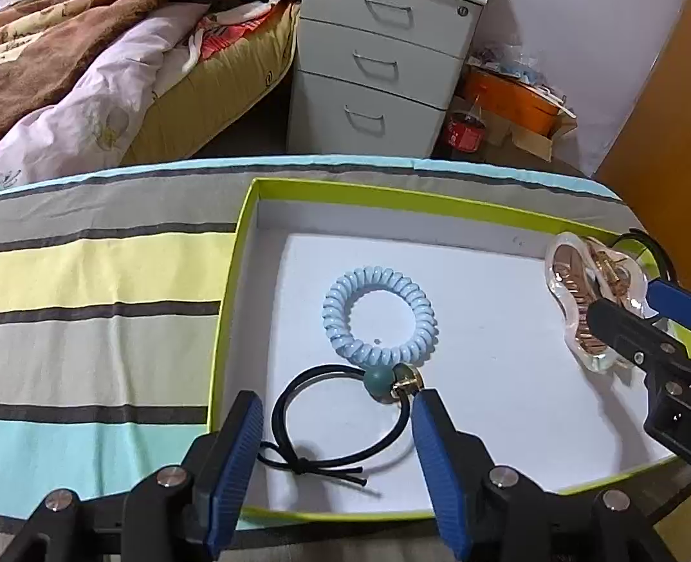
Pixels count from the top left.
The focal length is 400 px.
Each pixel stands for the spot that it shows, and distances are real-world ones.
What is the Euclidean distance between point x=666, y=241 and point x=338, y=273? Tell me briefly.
Straight-line distance, point x=666, y=241 to point x=338, y=273: 0.934 m.
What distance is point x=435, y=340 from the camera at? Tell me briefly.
Point x=435, y=340 lies at roughly 0.186 m from the camera.
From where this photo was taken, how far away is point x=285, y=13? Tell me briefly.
The camera sees point x=285, y=13 at a depth of 0.774 m.
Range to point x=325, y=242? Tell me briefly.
The distance from the camera to point x=325, y=242 is 0.212 m.
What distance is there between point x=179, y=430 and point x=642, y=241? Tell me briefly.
As the crow flies, point x=179, y=430 to point x=642, y=241 is 0.294 m.
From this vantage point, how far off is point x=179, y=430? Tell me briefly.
The camera depth at point x=179, y=430 is 0.140 m.
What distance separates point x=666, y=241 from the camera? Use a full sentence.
The estimated depth of point x=666, y=241 from the camera is 0.714 m.
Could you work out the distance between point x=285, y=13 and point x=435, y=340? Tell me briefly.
The distance from point x=285, y=13 to point x=435, y=340 is 0.903 m.
